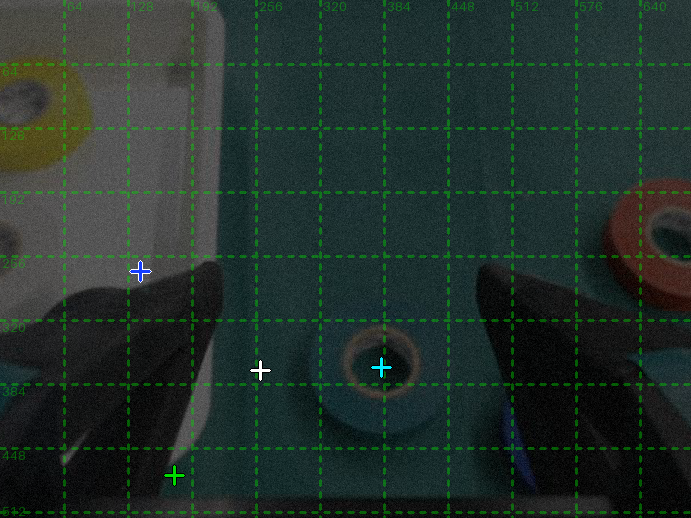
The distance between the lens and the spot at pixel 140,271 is 39.4 cm.
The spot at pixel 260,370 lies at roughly 37.0 cm from the camera.
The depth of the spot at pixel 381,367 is 37.0 cm.
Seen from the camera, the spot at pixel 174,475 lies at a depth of 34.3 cm.
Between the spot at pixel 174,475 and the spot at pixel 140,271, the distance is 11.3 cm.
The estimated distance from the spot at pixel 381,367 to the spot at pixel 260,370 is 6.2 cm.
